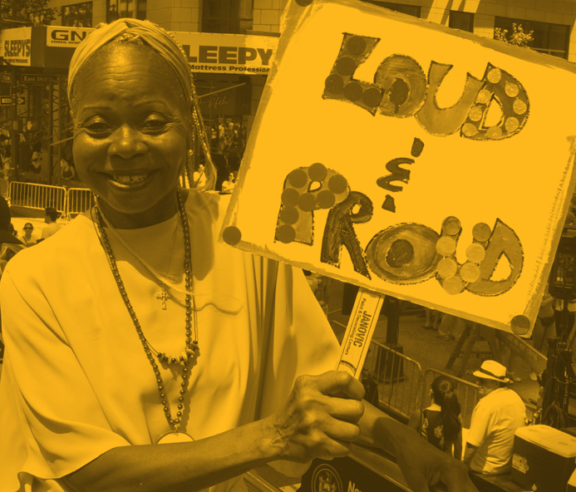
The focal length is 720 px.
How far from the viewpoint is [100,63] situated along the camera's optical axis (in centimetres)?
159

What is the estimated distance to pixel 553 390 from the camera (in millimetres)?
5866

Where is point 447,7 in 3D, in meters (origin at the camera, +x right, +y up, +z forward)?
(5.25, 7.86, 23.72)

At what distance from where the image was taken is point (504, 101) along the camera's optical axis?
1.55 m

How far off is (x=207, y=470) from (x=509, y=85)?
102cm

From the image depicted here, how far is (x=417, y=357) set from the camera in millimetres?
9278

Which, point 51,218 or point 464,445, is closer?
point 464,445

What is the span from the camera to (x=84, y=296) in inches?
62.7

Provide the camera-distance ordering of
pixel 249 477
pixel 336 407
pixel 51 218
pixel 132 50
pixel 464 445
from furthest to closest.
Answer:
1. pixel 51 218
2. pixel 464 445
3. pixel 249 477
4. pixel 132 50
5. pixel 336 407

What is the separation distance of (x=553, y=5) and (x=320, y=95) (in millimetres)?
27521

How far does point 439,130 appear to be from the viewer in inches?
62.5

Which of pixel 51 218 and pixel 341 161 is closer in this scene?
pixel 341 161

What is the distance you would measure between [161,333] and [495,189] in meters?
0.80

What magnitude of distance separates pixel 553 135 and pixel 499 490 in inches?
161

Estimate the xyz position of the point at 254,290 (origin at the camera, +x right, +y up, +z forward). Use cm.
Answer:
(-8, -11, 173)

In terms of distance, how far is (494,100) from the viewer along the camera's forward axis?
1.56 m

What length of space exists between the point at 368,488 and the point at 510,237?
7.96 feet

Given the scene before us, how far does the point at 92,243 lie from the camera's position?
1.70m

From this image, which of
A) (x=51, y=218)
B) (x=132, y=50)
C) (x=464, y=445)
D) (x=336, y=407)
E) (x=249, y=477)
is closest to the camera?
(x=336, y=407)

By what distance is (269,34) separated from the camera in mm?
18864

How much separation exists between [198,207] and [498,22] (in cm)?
2576

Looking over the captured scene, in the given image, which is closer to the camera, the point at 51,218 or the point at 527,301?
the point at 527,301

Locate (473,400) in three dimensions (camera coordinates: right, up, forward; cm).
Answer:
(178, -148, 696)
